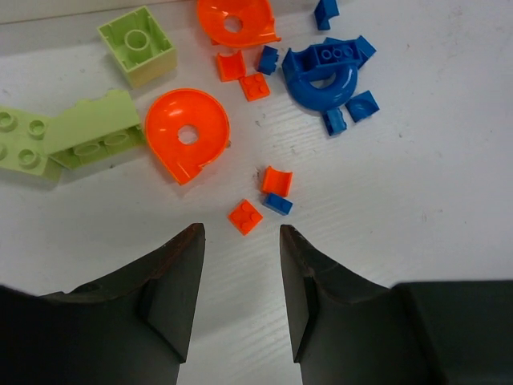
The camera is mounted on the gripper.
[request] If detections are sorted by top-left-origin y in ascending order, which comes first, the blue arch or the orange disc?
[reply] the blue arch
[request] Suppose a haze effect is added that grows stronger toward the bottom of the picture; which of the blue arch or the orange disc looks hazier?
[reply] the orange disc
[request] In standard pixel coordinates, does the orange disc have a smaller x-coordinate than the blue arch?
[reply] yes
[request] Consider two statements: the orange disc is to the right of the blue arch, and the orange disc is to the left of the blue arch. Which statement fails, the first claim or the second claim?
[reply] the first claim
